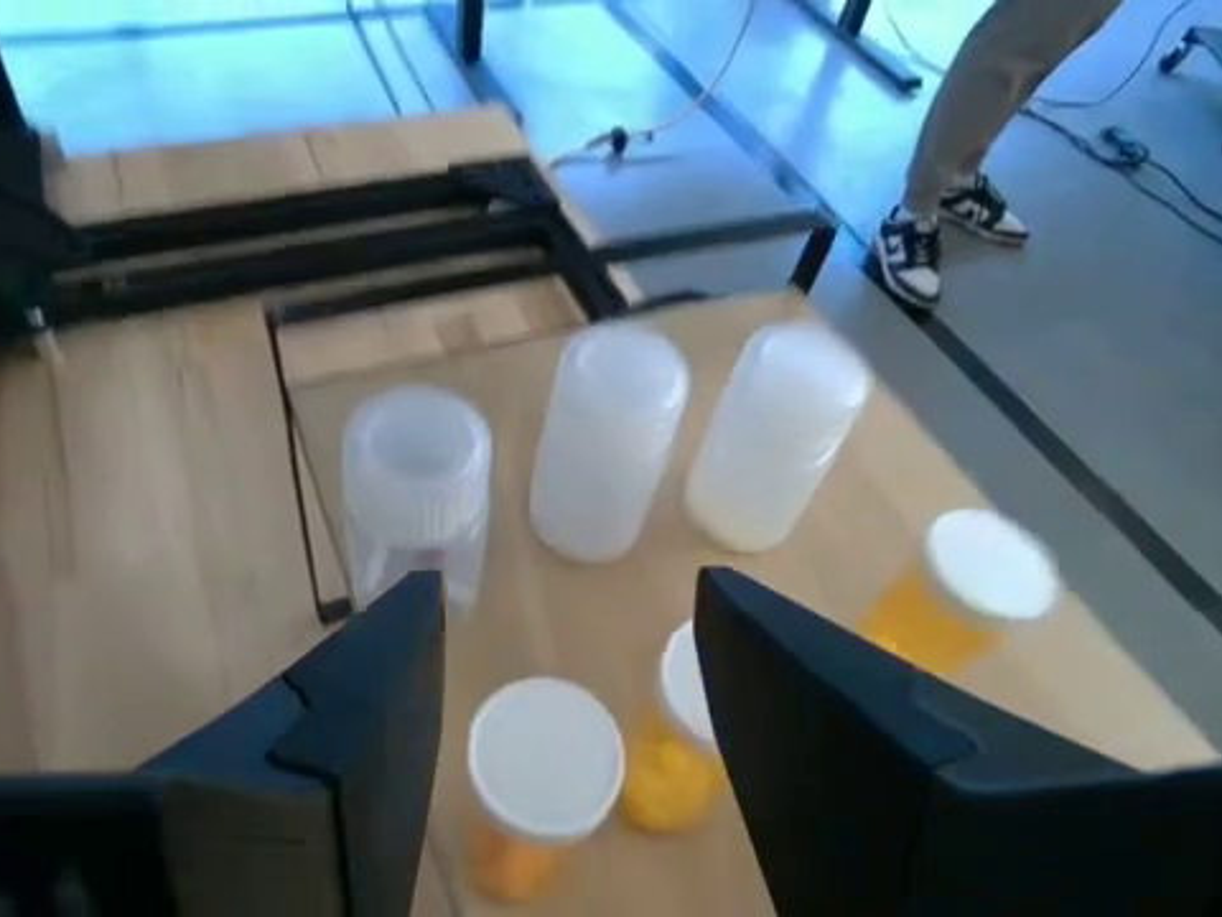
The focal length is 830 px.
The width across the white cap seen at (x=543, y=737) works out to 1.0 inches.
